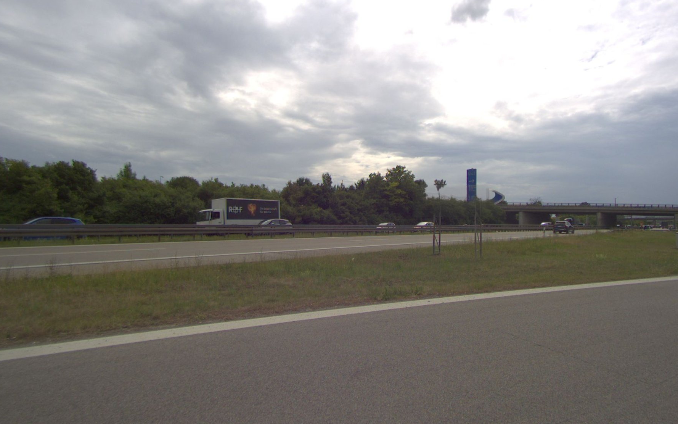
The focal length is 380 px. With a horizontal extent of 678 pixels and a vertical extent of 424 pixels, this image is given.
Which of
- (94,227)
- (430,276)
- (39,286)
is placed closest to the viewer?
(39,286)

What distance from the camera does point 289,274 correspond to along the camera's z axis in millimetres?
9133

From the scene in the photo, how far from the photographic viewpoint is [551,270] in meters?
10.2

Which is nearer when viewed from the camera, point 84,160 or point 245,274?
point 245,274

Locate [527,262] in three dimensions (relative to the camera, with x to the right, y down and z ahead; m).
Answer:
(5.91, 1.52, 11.71)

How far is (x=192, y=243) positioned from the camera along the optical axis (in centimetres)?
1771

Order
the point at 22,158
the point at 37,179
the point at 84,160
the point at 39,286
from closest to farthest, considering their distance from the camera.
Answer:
the point at 39,286 < the point at 37,179 < the point at 22,158 < the point at 84,160

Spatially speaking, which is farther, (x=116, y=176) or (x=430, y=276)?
(x=116, y=176)

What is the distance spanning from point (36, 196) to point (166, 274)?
32.6m

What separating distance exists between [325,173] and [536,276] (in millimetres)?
55118

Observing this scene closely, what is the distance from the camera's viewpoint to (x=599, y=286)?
25.8ft

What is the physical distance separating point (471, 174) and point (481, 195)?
1.00 m

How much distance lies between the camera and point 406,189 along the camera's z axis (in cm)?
7275

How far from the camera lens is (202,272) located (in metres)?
8.95

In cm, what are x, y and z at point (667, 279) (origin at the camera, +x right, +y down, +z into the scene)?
(782, 153, 890)

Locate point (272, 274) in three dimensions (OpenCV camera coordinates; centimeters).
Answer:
(-166, 149, 941)

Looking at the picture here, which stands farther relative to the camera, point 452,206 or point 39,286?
point 452,206

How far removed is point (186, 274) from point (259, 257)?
2842 millimetres

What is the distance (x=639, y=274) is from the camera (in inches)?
373

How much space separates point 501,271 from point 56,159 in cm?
4061

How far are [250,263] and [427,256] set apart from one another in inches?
274

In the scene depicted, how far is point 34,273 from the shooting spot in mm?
7623

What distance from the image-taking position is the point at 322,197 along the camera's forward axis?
196 feet
